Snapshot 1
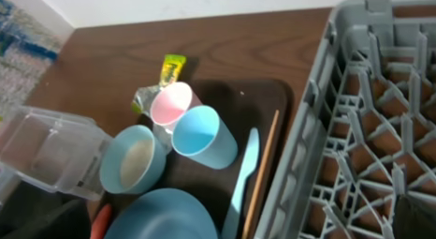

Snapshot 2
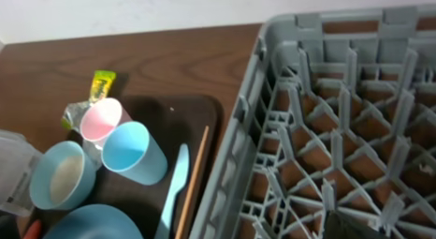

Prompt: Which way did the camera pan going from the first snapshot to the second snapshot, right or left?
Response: Right

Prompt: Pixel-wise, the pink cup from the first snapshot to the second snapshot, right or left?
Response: Left

